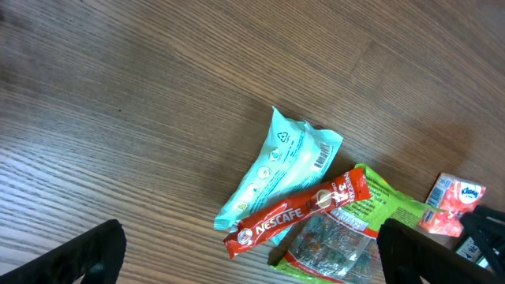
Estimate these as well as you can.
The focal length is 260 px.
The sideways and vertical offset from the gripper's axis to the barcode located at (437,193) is 0.237 metres right and 0.129 metres down.
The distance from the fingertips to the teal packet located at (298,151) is 0.140 metres.
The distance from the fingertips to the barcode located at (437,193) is 0.331 metres.
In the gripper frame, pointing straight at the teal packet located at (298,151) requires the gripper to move down.
